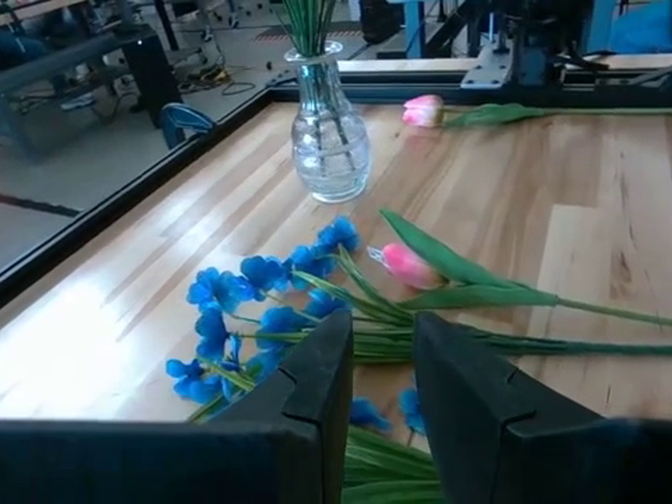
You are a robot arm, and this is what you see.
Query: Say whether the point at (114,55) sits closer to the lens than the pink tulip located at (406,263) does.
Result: No.
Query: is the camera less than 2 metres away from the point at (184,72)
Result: No.
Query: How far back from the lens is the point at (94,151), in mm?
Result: Around 3134 millimetres.
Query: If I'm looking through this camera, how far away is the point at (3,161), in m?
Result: It's 3.289 metres away.
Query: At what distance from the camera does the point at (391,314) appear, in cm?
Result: 29.7 centimetres or so.
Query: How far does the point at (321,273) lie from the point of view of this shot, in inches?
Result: 13.8 inches, roughly.
